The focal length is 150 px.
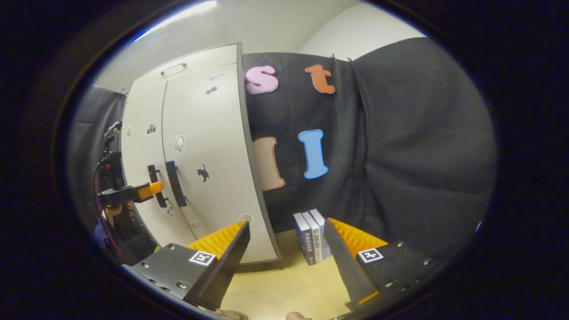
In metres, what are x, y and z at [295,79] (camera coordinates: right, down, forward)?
(0.069, -0.593, 0.754)

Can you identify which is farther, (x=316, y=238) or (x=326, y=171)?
(x=326, y=171)

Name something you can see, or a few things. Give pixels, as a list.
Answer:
- pale tabletop (284, 289)
- black cloth wall (413, 155)

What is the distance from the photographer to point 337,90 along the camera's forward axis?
2.611 ft

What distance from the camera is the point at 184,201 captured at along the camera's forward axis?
0.333 meters

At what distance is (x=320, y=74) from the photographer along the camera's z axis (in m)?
0.782

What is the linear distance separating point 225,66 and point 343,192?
0.970 meters

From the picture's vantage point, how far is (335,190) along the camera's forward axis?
82.8 centimetres

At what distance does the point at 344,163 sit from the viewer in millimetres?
808

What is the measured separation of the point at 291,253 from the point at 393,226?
62.4 cm

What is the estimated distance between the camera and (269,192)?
76.2cm

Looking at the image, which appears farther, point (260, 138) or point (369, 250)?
point (260, 138)

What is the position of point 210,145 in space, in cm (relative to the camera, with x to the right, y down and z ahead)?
(-20.3, -5.4, 34.7)

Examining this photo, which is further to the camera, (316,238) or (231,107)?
(316,238)

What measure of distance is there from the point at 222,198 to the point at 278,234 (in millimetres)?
582

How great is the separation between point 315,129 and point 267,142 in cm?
29.4

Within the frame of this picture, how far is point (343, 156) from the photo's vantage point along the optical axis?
806mm

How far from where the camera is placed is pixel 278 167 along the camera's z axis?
0.760 meters
